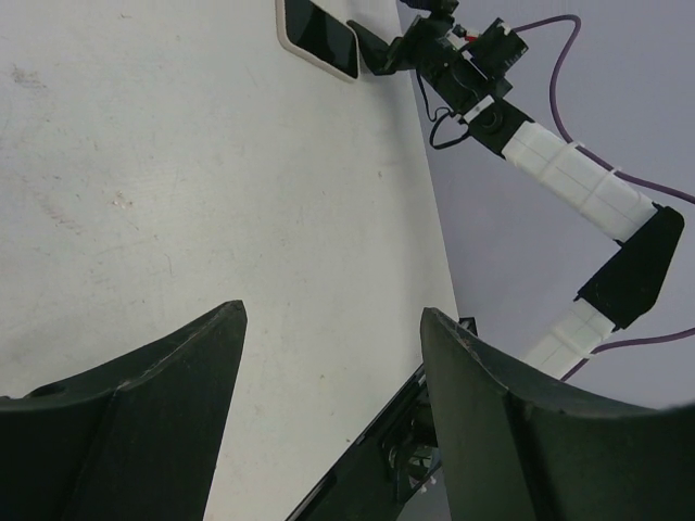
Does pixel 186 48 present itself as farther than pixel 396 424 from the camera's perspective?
No

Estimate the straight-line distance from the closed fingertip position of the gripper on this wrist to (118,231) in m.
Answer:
0.25

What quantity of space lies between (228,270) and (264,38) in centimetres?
26.5

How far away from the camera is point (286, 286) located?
470 millimetres

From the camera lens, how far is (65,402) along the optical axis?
0.06 m

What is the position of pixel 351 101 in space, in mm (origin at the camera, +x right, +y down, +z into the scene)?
(8, -230, 598)

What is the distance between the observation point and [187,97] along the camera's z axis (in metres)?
0.39

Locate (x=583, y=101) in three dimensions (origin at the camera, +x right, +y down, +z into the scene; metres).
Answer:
(0.377, -0.259, 0.668)

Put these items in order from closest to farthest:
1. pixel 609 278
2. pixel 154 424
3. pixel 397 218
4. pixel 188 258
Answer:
1. pixel 154 424
2. pixel 188 258
3. pixel 609 278
4. pixel 397 218

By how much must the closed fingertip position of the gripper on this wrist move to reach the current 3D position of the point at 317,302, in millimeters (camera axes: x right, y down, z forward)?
(-28, 27, 361)

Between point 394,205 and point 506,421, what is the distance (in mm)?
622

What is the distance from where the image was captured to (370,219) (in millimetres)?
618

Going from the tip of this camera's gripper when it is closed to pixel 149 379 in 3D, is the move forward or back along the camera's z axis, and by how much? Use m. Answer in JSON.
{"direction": "back", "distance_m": 0.067}

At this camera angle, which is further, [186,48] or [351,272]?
[351,272]

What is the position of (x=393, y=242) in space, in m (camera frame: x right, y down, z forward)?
(0.075, -0.035, 0.666)

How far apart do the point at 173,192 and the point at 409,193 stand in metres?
0.44

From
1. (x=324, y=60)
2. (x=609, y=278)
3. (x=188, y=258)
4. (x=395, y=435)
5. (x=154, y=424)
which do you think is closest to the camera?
(x=154, y=424)

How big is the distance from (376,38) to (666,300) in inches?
24.74

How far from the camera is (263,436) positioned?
0.43m

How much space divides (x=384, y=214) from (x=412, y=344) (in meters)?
0.21

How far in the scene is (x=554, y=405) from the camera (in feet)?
0.22

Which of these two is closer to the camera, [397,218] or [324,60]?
[324,60]

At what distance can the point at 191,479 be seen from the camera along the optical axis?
103 millimetres

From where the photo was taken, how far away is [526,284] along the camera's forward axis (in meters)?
0.81

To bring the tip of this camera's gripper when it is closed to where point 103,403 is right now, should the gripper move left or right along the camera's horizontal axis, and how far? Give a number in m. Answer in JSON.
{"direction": "left", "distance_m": 0.033}

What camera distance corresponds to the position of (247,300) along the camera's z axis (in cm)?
42.5

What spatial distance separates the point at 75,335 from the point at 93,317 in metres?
0.02
